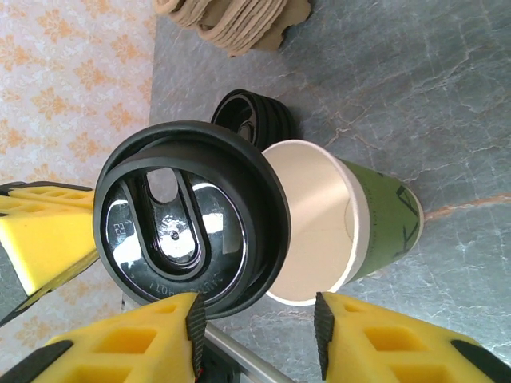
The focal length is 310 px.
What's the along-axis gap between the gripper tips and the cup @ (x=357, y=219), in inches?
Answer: 1.9 inches along the approach axis.
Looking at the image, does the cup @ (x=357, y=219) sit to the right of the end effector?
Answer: yes
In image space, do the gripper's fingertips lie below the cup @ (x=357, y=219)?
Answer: Yes.
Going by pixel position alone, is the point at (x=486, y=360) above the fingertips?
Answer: No.
